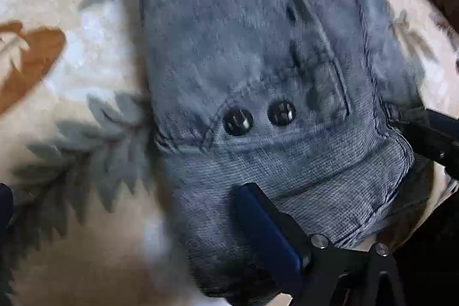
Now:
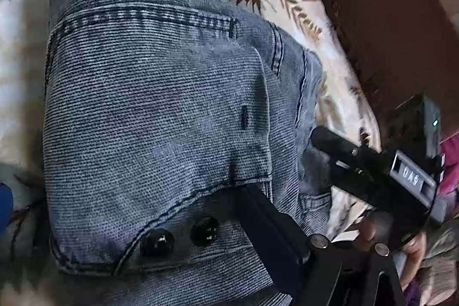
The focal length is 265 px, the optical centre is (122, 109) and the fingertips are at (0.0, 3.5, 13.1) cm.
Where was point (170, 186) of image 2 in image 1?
[239, 70]
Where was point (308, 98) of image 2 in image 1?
[373, 13]
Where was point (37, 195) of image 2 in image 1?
[148, 111]
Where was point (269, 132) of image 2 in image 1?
[318, 22]
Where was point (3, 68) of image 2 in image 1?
[116, 38]
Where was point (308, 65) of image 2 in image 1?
out of view
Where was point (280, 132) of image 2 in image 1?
[334, 27]
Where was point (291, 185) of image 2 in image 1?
[360, 72]
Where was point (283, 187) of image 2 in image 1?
[350, 70]
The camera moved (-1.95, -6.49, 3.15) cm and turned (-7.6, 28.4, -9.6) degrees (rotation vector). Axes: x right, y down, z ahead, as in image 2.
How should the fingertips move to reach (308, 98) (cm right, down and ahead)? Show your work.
Match in image 1: (373, 13)
Lens distortion: too large to triangulate
Estimated depth ≈ 16.6 cm
Right of the camera ≈ 14.3 cm
Down from the camera ≈ -0.8 cm
Offset = (right, down, depth) − fingertips = (14.3, -0.8, 16.6) − (0.0, 3.5, 13.1) = (14.3, -4.3, 3.5) cm
Would the fingertips close on that exact spot? no
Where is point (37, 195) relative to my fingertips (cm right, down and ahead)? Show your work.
Match in image 1: (148, 111)
Lens distortion: small
With the camera's turn undone = (148, 111) rotated by (7.6, -28.4, 9.6) degrees = (13, 67)
Shift in y = 67 − 195 = -128 px
Pixels from centre = 67 − 109 = -42 px
Depth = (focal length × move down − pixels from centre × move ahead) / shift = (265 × (-6.49) − (-42) × 3.15) / (-128) = (-1719.85 − (-132.3)) / (-128) = -1587.55 / (-128) = 12.4 cm
Right of the camera ≈ -4.3 cm
Down from the camera ≈ 4.3 cm
Offset = (right, down, depth) − fingertips = (-4.3, 4.3, 12.4) − (0.0, 3.5, 13.1) = (-4.3, 0.8, -0.7) cm
Would the fingertips close on that exact spot? maybe
